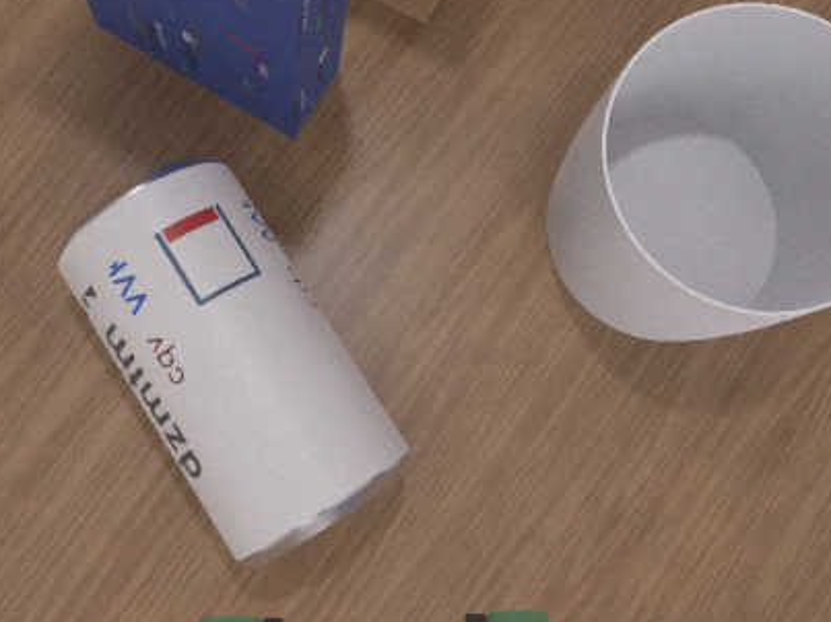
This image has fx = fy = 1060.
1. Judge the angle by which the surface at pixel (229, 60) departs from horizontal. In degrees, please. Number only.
90
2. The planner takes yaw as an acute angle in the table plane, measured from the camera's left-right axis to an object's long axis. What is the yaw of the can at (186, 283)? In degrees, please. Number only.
57
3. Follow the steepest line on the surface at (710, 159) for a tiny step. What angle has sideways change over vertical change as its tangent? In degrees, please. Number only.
90
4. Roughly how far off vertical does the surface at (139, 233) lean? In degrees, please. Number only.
82
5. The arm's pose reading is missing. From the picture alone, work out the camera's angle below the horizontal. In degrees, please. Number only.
78
